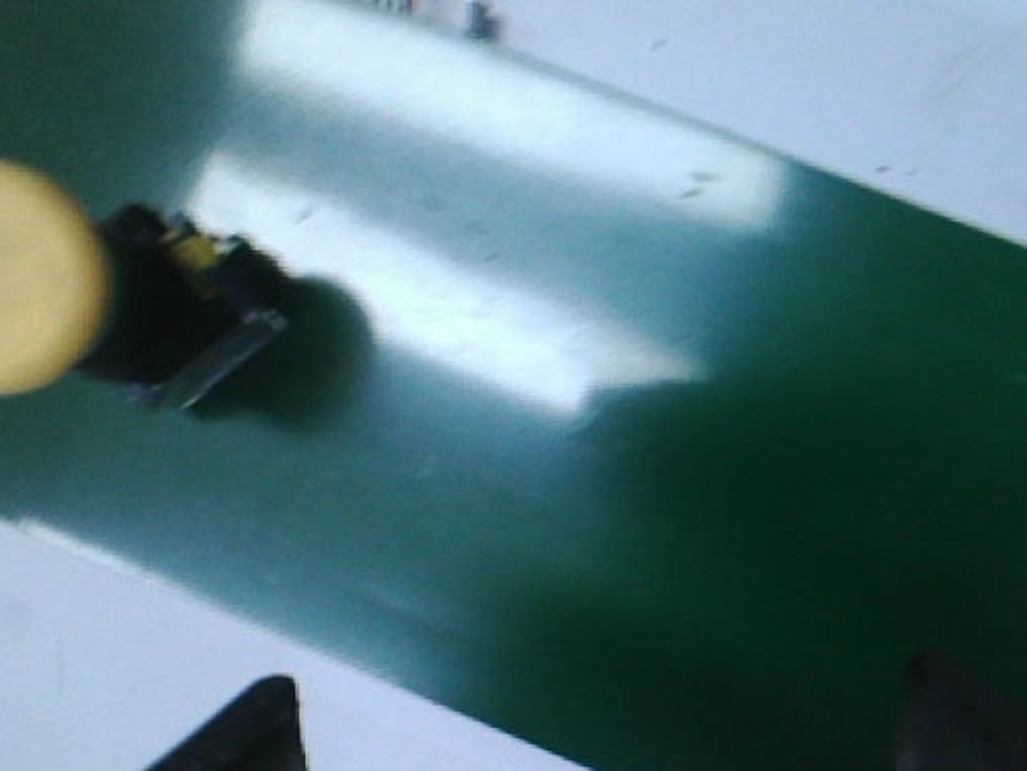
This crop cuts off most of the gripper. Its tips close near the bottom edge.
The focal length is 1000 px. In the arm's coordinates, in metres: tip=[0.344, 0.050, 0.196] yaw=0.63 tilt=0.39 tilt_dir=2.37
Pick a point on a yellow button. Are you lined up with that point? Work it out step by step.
Yellow button: at (17, 277)
Spot straight below the gripper: (642, 620)
Error right in the image: about -0.094 m
Error up in the image: about 0.066 m
Image right, in the arm's axes = (cos(yaw), sin(yaw)) = (cos(0.63), sin(0.63)) = (0.808, 0.589)
Image up, in the arm's axes = (-sin(yaw), cos(yaw)) = (-0.589, 0.808)
Move = error right * image right + error up * image up = -0.094 * (0.808, 0.589) + 0.066 * (-0.589, 0.808) = (-0.115, -0.002) m
Target = tip + move = (0.344, 0.050) + (-0.115, -0.002) = (0.229, 0.048) m
Length of the move = sqrt((-0.115)^2 + (-0.002)^2) = 0.115 m
Lined up (within 0.02 m)? 0.115 >= 0.02, so no
